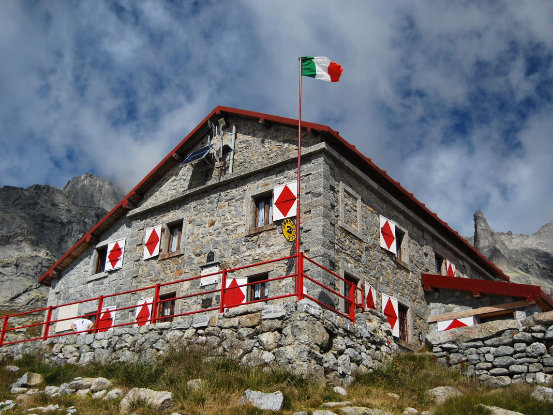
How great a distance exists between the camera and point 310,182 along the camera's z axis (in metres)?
13.4

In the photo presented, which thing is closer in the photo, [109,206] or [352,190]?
[352,190]

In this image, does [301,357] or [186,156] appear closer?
[301,357]

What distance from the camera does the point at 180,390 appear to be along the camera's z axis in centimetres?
885

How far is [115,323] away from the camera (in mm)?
15784

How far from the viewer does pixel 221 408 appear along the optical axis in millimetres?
7983

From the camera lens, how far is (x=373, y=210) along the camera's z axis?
14989 mm

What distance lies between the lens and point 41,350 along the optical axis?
12.6m

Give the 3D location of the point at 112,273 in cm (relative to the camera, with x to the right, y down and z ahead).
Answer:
(-534, 217, 1729)

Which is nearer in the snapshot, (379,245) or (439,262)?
(379,245)

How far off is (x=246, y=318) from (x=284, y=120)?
624cm

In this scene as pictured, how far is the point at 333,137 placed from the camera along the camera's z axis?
13756 mm

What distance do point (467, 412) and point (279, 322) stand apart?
3.53 m

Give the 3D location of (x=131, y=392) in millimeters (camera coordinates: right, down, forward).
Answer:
(-2397, 3062, 8775)

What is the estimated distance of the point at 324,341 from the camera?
32.0ft

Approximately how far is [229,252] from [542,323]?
24.2 ft

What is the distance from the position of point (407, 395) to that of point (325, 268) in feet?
11.1

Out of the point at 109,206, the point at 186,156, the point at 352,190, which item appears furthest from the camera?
the point at 109,206

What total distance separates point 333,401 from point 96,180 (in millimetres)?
75582

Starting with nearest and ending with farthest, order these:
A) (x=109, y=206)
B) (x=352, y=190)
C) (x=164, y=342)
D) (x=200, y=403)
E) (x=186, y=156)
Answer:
(x=200, y=403) → (x=164, y=342) → (x=352, y=190) → (x=186, y=156) → (x=109, y=206)

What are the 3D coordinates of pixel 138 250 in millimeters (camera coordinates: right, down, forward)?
(-4298, 1337, 16451)

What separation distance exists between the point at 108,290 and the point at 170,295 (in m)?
3.28

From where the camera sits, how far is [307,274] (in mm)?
12129
